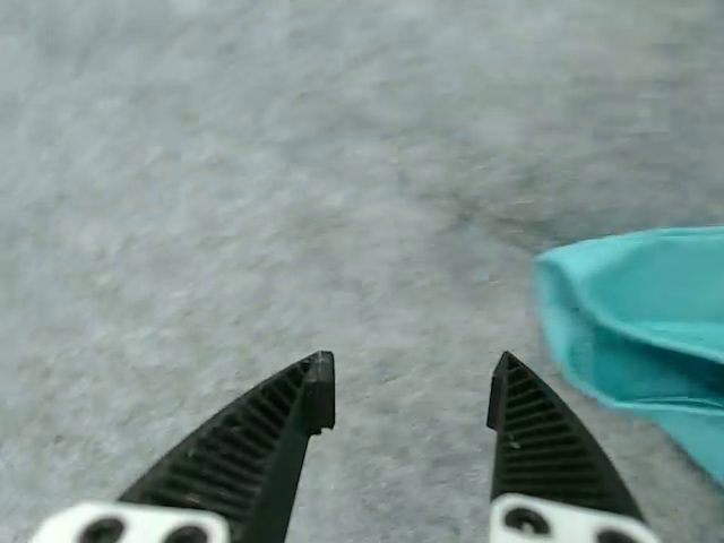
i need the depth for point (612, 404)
Estimated at 18.2 centimeters.
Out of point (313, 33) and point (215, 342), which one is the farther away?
I'd go with point (215, 342).
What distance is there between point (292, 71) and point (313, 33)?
It comes to 1.3 centimeters.
